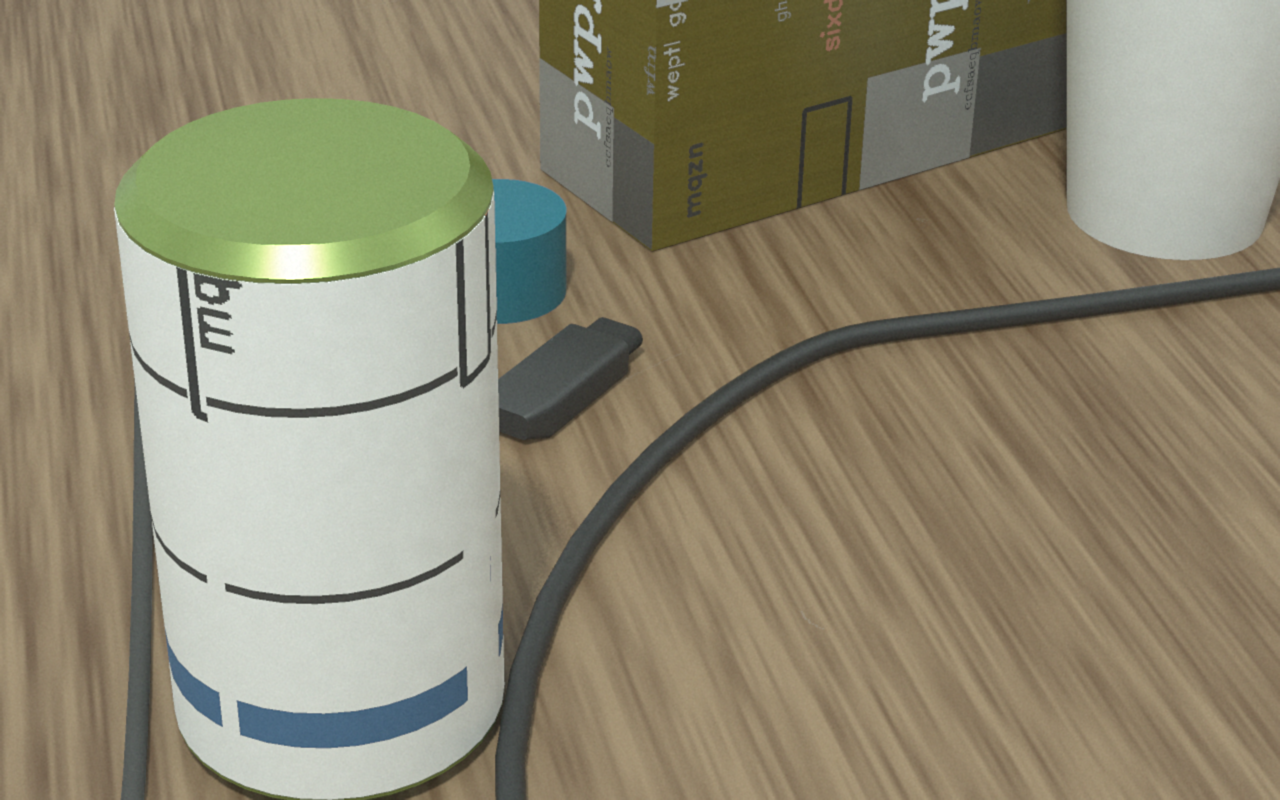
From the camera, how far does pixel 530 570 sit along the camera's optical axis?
0.502 m

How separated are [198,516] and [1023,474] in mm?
217

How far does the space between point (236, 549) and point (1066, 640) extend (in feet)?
0.603

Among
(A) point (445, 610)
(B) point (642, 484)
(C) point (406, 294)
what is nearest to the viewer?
(C) point (406, 294)

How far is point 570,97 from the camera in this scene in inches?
25.29

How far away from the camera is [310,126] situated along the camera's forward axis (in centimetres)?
41.1

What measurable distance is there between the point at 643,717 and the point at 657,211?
19.9cm

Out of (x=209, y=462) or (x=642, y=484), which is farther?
(x=642, y=484)

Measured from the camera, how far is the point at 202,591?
1.354ft

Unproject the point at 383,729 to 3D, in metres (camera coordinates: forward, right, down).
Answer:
(0.425, -0.048, 0.062)

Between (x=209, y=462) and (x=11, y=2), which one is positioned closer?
(x=209, y=462)

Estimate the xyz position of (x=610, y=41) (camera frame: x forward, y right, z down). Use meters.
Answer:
(0.614, -0.008, -0.097)

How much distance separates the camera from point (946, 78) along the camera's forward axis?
0.660m

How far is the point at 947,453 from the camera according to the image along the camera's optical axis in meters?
0.545

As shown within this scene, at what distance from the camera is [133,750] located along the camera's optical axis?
443 millimetres

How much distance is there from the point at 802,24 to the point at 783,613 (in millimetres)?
198

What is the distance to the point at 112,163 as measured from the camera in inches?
26.40
